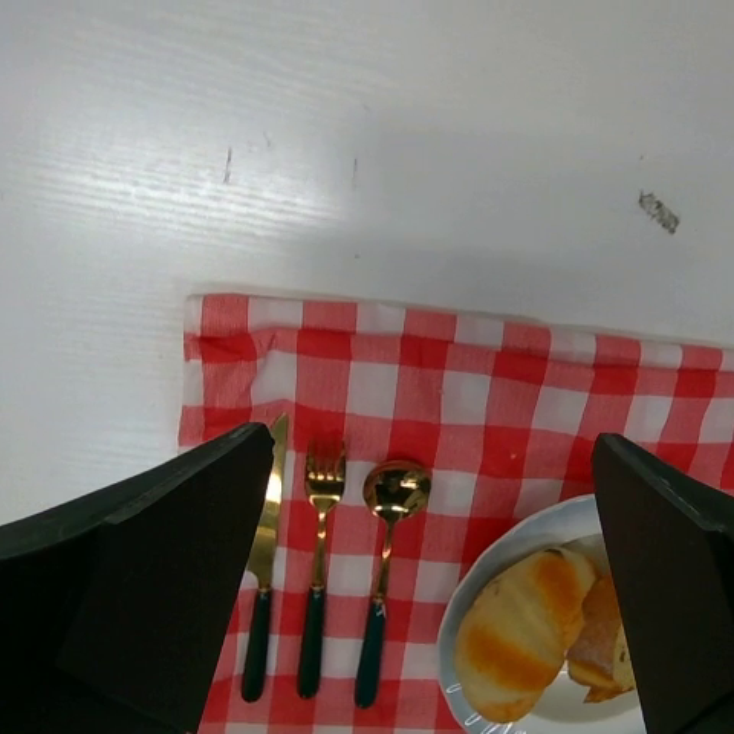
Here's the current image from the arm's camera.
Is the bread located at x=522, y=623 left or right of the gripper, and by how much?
Right by 42 mm
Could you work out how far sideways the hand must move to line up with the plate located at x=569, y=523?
Right by 74 mm
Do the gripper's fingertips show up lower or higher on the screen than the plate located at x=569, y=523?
Higher
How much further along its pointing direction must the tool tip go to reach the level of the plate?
~74 mm
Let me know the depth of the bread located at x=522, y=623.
~313 mm
